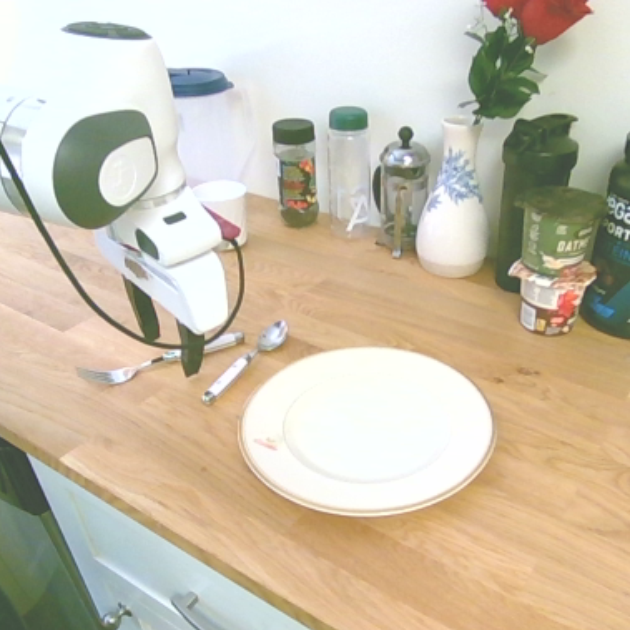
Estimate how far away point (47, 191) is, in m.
0.480
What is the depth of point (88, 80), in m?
0.492
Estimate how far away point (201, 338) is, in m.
0.702
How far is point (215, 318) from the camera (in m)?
0.640
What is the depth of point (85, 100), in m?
0.485
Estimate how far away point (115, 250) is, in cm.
69.2
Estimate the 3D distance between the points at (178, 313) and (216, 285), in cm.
5.5
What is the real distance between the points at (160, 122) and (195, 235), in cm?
9.6
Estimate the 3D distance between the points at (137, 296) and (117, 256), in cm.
5.2
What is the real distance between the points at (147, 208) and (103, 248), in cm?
15.0
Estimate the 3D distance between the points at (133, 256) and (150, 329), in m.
0.123
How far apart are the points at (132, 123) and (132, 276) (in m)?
0.215
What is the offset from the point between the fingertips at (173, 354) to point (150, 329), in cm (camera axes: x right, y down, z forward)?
-2.9, -3.0, 0.7
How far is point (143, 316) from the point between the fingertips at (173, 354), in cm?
5.4
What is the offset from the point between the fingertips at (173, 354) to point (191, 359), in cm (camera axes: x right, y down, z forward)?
3.4, 0.9, -5.0
